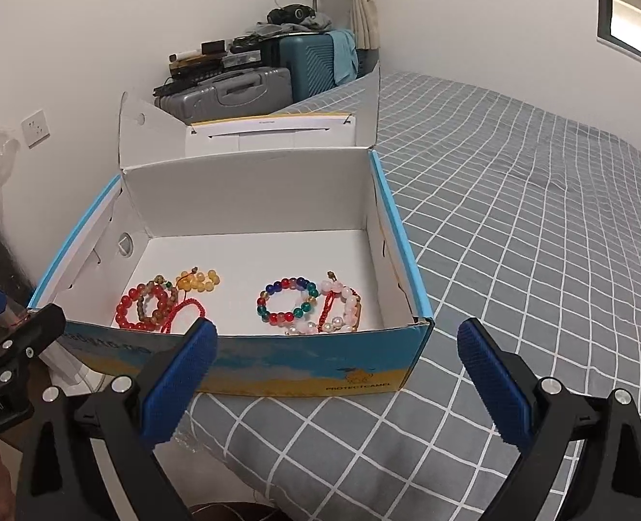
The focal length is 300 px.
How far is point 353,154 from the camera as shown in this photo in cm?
32.2

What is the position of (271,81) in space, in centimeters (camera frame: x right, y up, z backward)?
(-17.6, 59.7, -86.8)

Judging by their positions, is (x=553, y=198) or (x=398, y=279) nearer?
(x=398, y=279)

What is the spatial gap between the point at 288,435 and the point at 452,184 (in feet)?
1.606

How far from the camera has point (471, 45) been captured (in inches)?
33.41

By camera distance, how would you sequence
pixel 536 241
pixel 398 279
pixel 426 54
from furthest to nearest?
pixel 426 54 → pixel 536 241 → pixel 398 279

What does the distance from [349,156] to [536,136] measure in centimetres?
80.3

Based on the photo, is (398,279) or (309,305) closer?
(398,279)

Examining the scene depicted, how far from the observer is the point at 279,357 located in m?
0.184

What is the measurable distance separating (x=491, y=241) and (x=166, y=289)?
44.4 centimetres

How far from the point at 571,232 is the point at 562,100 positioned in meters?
0.817

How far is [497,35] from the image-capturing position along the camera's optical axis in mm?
752

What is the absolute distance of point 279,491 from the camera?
0.198 meters

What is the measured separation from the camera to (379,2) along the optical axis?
0.939 metres

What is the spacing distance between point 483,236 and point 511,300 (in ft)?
0.401

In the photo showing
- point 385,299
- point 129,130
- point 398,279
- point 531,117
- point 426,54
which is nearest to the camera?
point 398,279

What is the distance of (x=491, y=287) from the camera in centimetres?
31.4

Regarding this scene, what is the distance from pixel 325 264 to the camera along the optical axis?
35.6 cm

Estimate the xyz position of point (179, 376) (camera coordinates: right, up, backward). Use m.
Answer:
(-0.043, -0.036, -0.079)

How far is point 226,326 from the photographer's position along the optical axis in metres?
0.299

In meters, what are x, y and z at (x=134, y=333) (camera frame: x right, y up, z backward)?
(-0.125, -0.050, -0.168)

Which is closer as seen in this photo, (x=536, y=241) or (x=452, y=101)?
(x=536, y=241)

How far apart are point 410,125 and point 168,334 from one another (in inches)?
31.34
